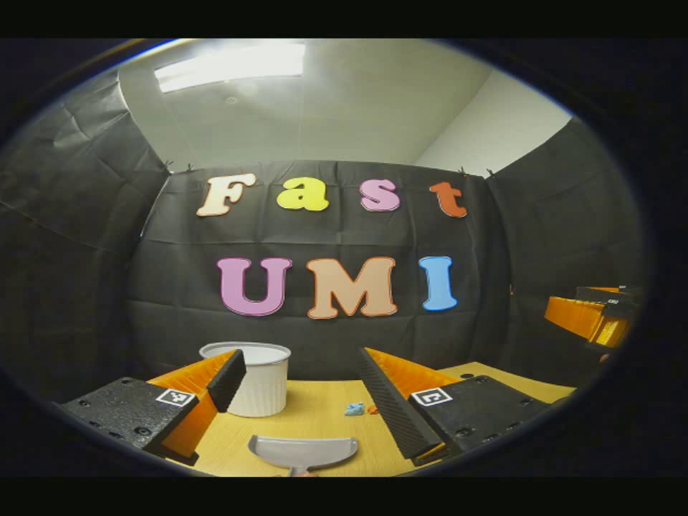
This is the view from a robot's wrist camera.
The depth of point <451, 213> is 727 mm.
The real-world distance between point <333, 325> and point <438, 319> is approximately 327 mm.
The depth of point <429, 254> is 680 mm.
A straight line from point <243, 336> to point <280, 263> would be 258 mm long.
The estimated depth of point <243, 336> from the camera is 554 mm.
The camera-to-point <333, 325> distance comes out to 598 mm.
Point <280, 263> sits 610 mm from the camera.
